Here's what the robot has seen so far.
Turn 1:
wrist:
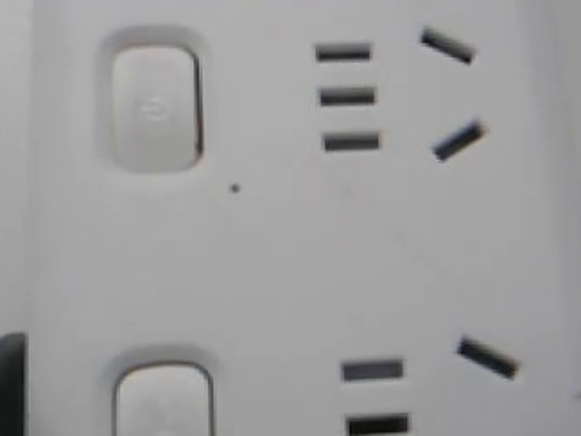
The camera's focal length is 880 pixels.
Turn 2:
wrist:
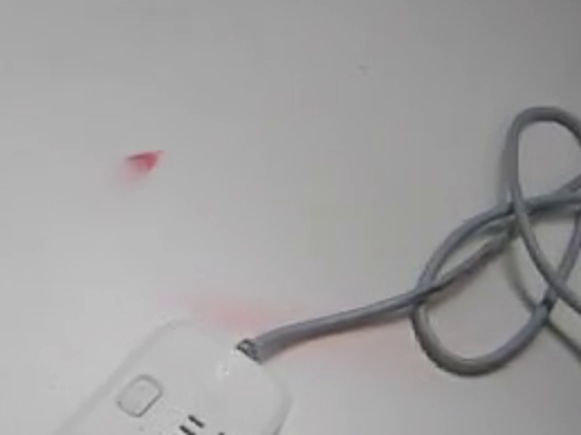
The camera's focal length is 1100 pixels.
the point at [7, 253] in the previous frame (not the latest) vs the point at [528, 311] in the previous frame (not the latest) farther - The point at [7, 253] in the previous frame (not the latest).
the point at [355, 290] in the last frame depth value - 57.7 centimetres.
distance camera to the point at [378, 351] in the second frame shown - 55.1 centimetres.
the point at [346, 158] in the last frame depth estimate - 63.7 centimetres.
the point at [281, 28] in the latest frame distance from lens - 69.5 centimetres.
